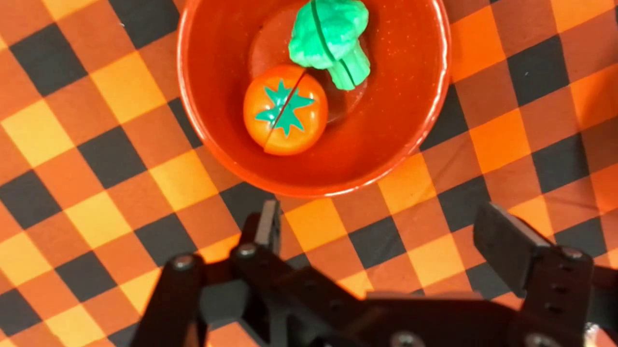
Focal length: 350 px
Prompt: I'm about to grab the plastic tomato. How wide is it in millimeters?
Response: 59 mm.

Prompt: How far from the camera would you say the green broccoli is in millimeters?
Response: 206 mm.

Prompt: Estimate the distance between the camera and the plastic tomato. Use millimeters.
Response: 236 mm.

